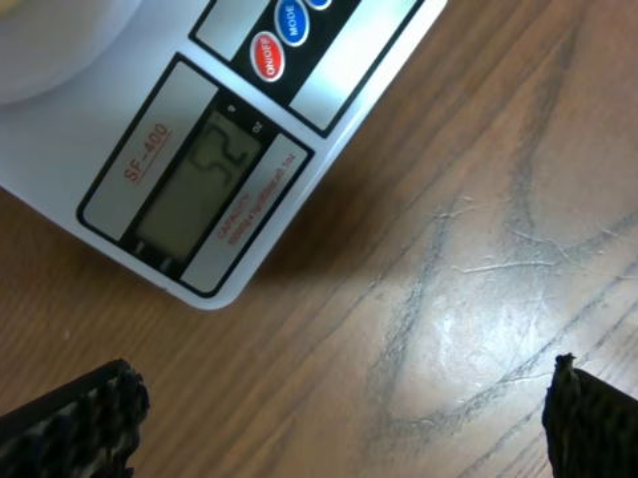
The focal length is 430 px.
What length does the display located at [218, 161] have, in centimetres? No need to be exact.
5
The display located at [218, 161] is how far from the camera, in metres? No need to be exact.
0.15
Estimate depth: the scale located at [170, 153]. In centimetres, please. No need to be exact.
15
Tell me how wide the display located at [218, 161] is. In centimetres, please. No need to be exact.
2
